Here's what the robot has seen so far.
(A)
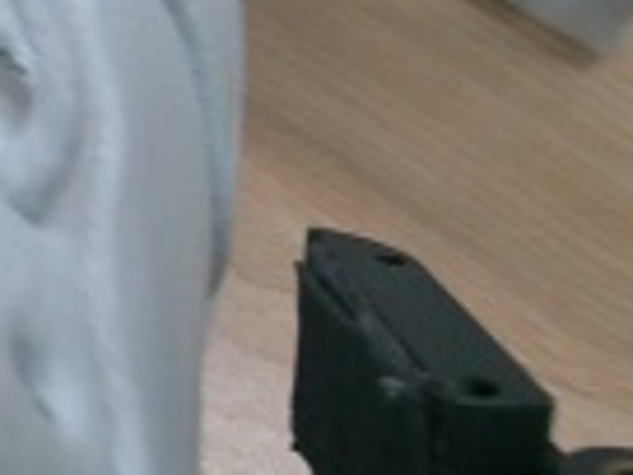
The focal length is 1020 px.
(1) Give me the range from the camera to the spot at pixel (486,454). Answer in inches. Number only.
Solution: 3.0
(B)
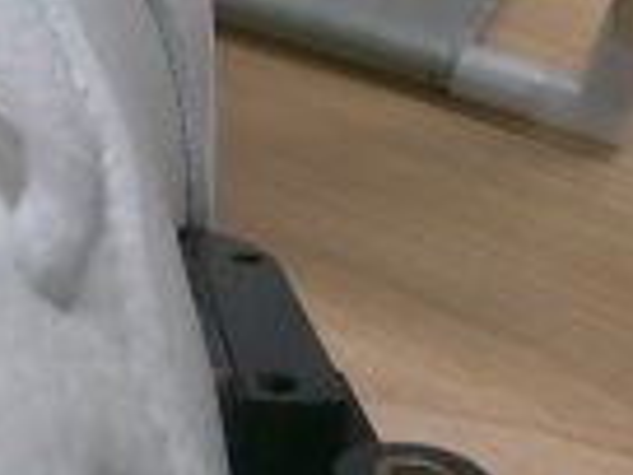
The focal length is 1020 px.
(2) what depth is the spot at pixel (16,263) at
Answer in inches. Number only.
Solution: 2.7
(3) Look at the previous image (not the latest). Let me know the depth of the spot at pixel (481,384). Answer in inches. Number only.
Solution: 3.1
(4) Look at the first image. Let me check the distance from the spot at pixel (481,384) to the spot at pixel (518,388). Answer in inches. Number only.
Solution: 0.1
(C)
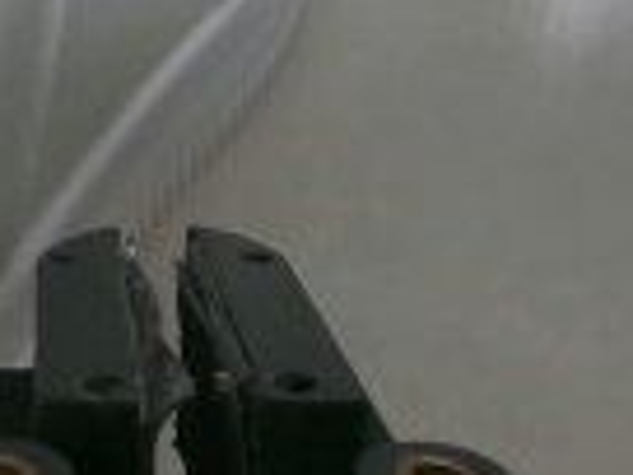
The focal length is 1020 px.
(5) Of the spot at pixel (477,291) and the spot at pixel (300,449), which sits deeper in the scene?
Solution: spot at pixel (477,291)
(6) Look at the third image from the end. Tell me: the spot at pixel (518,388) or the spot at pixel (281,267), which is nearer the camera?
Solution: spot at pixel (518,388)
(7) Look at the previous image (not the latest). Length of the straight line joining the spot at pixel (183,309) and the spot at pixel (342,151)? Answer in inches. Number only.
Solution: 5.5
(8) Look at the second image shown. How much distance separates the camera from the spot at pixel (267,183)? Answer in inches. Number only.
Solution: 8.5
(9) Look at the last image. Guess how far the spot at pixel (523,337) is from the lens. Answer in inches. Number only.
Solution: 7.3
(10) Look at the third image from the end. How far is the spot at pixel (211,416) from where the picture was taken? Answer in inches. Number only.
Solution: 6.4
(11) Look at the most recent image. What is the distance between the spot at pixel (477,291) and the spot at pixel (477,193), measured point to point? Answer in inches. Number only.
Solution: 0.9
